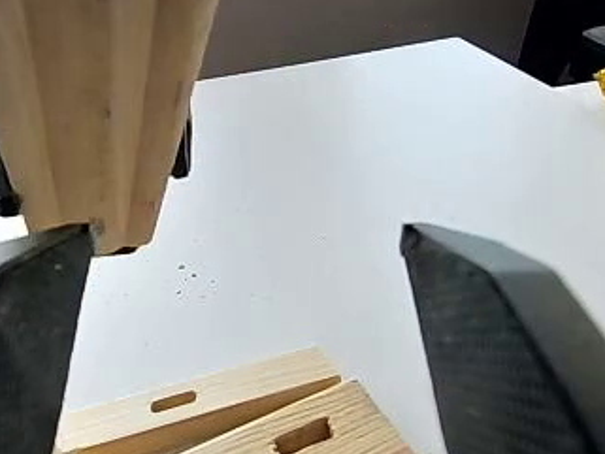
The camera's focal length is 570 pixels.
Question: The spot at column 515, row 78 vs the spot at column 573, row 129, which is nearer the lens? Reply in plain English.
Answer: The closer one is the spot at column 573, row 129.

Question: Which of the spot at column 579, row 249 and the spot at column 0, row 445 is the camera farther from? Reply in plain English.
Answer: The spot at column 579, row 249 is the farther one.

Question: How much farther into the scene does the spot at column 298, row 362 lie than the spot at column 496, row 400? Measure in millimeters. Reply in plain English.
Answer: Around 315 mm deeper.

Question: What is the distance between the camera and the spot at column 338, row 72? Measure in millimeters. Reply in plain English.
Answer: The camera is 858 mm from the spot at column 338, row 72.

